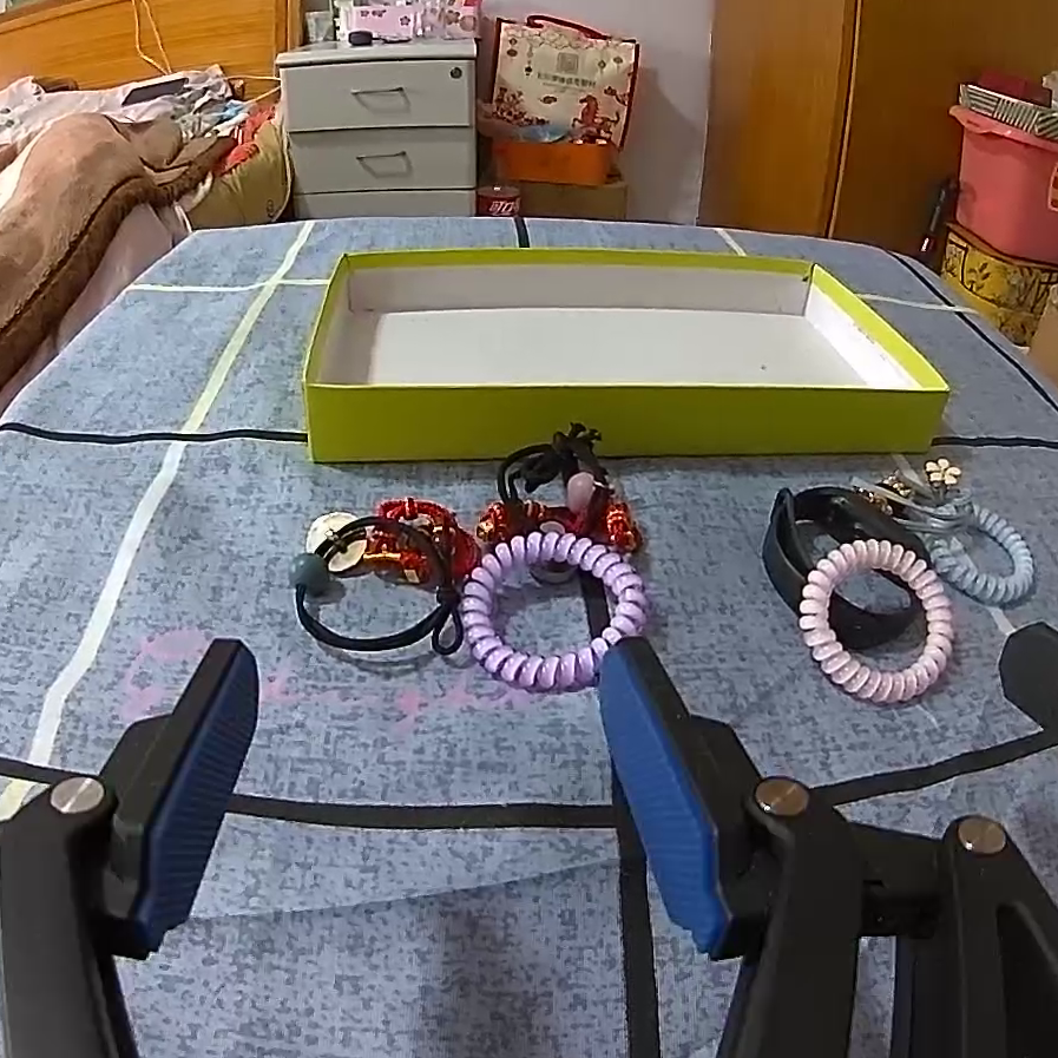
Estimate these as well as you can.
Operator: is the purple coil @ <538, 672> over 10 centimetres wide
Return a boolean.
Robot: false
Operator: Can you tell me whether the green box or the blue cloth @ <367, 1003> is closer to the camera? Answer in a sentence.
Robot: When the green box and the blue cloth @ <367, 1003> are compared by distance to the camera, the closer is the blue cloth.
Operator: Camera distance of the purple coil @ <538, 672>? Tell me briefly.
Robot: The scene depth at the purple coil @ <538, 672> is 18.9 centimetres.
